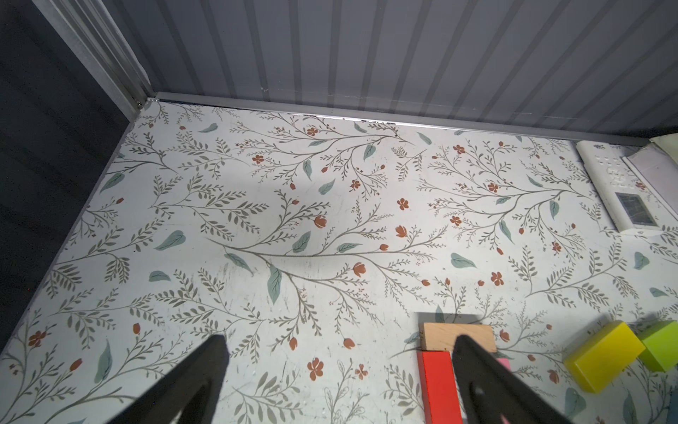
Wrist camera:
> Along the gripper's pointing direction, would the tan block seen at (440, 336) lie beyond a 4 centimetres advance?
Yes
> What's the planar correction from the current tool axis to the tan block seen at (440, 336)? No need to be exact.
Right: 10 centimetres / down: 13 centimetres
